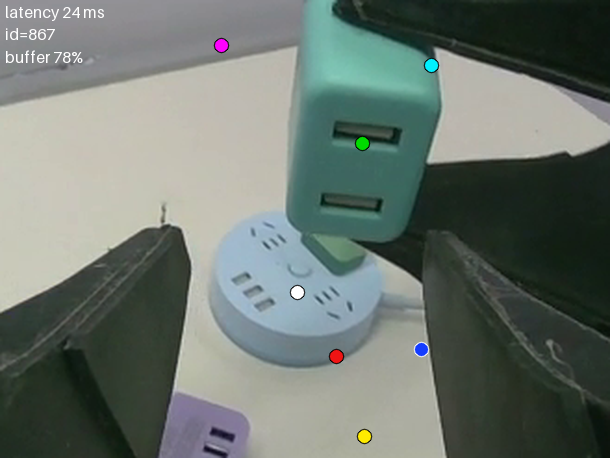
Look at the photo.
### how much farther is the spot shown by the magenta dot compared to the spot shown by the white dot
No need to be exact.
About 27 cm

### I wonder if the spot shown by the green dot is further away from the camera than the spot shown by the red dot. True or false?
False

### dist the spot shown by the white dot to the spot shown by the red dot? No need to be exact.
About 5 cm

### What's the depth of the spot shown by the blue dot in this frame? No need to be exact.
About 47 cm

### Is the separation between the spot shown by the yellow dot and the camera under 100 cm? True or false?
True

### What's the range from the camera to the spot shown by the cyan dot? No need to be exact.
About 13 cm

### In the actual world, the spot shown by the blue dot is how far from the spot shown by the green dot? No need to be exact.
About 35 cm

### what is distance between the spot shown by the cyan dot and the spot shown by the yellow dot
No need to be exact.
About 32 cm

